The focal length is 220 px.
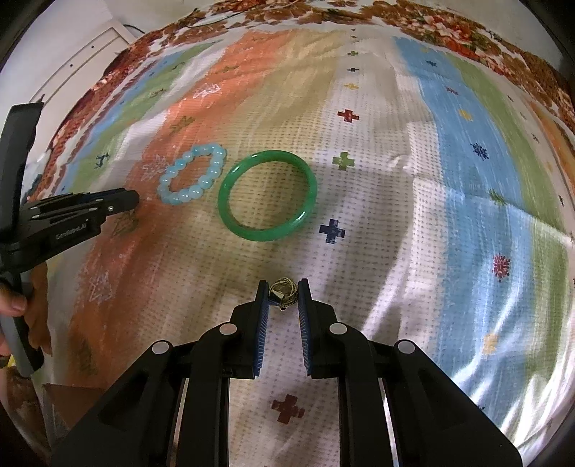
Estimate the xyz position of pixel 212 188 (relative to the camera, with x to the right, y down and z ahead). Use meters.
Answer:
(-0.060, -0.038, 0.168)

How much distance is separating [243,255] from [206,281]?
0.031 meters

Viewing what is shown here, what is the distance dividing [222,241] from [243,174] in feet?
0.183

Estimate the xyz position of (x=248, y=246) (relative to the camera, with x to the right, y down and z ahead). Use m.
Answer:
(-0.025, 0.007, 0.145)

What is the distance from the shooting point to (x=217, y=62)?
279mm

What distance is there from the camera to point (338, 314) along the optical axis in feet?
0.390

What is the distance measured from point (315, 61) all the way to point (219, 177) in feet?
0.732

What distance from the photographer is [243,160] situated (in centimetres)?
16.7

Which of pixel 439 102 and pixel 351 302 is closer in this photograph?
pixel 351 302

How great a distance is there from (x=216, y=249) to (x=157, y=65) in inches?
22.81

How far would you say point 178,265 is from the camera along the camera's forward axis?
14.7cm

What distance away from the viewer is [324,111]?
0.180 metres

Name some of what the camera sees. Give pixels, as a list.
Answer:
- small gold ring (283, 294)

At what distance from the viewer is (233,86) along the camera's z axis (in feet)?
0.765

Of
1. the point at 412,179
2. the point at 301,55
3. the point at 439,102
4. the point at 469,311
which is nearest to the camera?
the point at 469,311

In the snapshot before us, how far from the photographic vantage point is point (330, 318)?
0.285 feet

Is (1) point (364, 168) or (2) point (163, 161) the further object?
(2) point (163, 161)

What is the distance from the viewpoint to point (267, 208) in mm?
152
